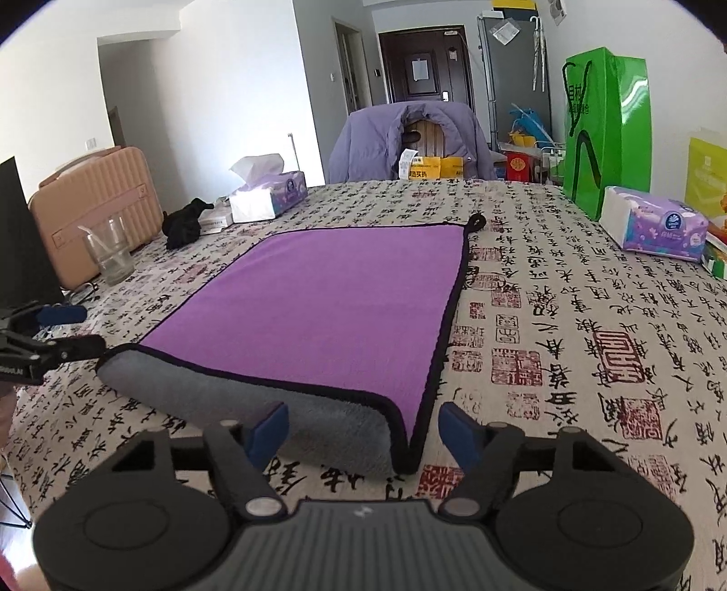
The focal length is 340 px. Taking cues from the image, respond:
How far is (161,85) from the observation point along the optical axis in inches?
97.71

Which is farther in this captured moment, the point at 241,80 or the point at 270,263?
the point at 241,80

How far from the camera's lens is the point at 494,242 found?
36.3cm

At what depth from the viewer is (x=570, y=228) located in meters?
0.38

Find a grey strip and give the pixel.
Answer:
(255,400)

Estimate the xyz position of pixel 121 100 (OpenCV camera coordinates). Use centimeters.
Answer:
(-305.9, -286.4, 266.8)

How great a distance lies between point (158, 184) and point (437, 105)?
3862 millimetres

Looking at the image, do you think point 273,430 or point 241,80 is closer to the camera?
point 273,430

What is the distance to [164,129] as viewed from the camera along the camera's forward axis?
2.85 meters

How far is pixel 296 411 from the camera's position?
0.18m

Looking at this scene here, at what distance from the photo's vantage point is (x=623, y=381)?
0.571 ft

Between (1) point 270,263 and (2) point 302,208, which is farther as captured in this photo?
(2) point 302,208

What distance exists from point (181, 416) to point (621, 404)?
29.0 centimetres

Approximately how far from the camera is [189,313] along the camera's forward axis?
1.057 ft

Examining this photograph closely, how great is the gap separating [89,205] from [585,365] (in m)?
0.80

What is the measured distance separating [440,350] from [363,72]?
4393mm

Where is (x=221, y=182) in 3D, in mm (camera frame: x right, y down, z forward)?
(-1498, -1525, 3084)

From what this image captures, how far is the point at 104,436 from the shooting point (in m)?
0.20
